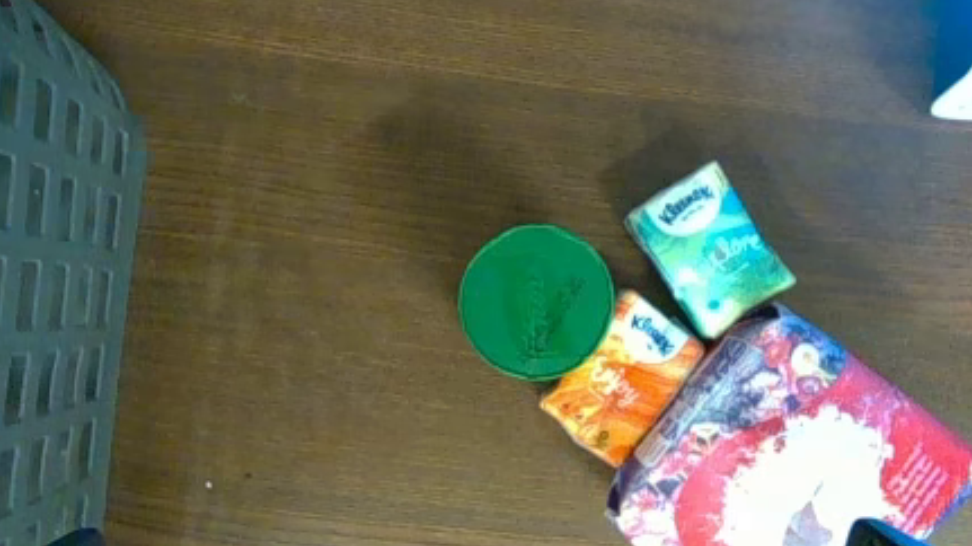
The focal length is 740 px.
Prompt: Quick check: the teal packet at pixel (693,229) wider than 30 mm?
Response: Yes.

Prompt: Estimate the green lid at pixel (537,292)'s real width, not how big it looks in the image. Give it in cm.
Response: ~6.4 cm.

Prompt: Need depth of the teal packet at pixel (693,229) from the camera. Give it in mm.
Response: ~361 mm.

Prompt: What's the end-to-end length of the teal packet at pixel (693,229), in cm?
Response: ~7.2 cm.

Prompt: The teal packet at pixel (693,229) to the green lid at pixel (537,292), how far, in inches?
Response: ~4.0 in.

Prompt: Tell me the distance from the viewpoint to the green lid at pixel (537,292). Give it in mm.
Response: ~310 mm.

